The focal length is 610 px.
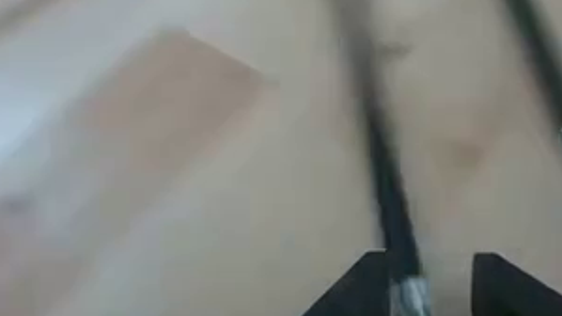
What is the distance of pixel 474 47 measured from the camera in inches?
6.07

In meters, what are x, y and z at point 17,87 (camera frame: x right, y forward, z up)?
(-0.067, 0.170, 0.018)

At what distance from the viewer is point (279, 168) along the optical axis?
0.468 feet

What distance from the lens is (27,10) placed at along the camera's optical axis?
0.187 metres

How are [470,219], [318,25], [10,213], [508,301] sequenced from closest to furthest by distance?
[508,301]
[470,219]
[10,213]
[318,25]

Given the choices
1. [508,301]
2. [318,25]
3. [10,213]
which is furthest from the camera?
[318,25]

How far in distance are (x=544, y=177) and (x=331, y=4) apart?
3.06 inches

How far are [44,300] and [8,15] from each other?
0.304 feet

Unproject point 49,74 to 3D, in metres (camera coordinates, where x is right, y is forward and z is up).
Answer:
(-0.060, 0.171, 0.022)

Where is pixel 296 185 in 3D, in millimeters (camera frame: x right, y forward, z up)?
(4, 139, -6)

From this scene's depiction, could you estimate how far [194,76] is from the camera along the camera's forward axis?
6.44 inches

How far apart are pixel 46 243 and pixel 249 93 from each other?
0.189 feet

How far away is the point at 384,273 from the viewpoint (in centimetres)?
9.5

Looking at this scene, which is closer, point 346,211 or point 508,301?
point 508,301

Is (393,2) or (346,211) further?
(393,2)

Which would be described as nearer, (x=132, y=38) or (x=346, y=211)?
(x=346, y=211)

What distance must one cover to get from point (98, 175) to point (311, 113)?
0.052 meters

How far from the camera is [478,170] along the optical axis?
0.133 metres

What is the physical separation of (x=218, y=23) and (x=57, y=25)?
0.046 metres

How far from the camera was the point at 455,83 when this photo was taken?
0.148m

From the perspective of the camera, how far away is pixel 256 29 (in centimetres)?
17.0

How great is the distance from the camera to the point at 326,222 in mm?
132

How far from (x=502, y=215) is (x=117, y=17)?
0.119 m
